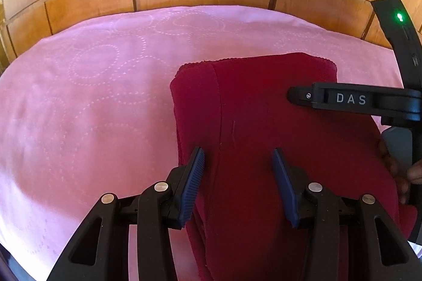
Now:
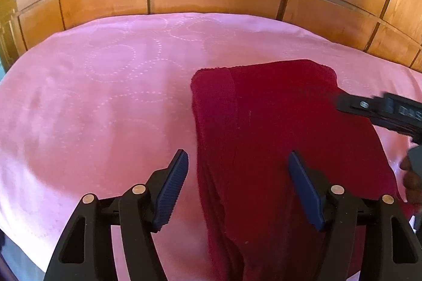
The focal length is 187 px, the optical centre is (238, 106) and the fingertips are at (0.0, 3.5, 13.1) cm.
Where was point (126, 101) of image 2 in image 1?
[108, 104]
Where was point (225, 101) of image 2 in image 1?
[209, 97]
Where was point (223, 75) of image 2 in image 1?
[207, 70]
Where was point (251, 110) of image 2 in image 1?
[239, 106]
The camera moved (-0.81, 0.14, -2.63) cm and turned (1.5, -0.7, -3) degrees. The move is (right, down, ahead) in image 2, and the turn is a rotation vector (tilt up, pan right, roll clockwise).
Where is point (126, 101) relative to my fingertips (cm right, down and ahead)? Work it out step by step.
Same point in image 1: (108, 104)
Lens distortion: too large to triangulate
Depth ≈ 21.9 cm
Right of the camera ≈ -15.1 cm
Down from the camera ≈ -0.7 cm
From the fingertips = (right, down, depth) - fingertips = (-15.1, -0.7, 21.9) - (0.0, 3.5, 13.1) = (-15.1, -4.2, 8.8) cm
If I closed now, would that point be between the fingertips? no
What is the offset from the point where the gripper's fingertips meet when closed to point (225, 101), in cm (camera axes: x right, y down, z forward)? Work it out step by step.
Same point in image 1: (209, 97)
Lens distortion: small
Without the rotation = (209, 97) rotated by (-1.5, 0.7, 3) degrees = (212, 100)
Disparity in x = 212 - 225 = -13 px
Pixels from centre = 212 - 238 = -26 px
Depth = (focal length · move right - pixels from centre · move ahead) / disparity = (187 · (-0.81) - (-26) · (-2.63)) / (-13) = (-151.47 - 68.38) / (-13) = -219.85 / (-13) = 16.9 cm
Right of the camera = (x - centre x) · depth / focal length = (225 - 238) · 16.9 / 187 = -1.2 cm
Down from the camera = (y - centre y) · depth / focal length = (101 - 106) · 16.9 / 187 = -0.5 cm
From the fingertips = (right, down, depth) - fingertips = (-1.2, -0.5, 16.9) - (0.0, 3.5, 13.1) = (-1.2, -4.0, 3.8) cm
If I closed now, would that point be between the fingertips? no
